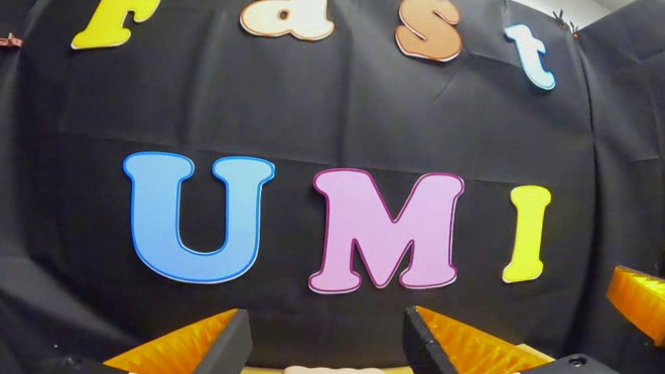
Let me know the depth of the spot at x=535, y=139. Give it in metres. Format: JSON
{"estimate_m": 0.829}
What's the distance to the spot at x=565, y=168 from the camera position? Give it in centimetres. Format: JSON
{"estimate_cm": 82.7}
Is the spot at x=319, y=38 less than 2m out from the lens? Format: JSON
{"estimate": true}
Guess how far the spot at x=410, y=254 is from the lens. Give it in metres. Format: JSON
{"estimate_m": 0.751}
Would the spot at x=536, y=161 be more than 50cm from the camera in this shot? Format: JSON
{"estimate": true}
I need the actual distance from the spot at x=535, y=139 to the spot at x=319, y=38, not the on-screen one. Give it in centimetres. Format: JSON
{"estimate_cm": 71.5}
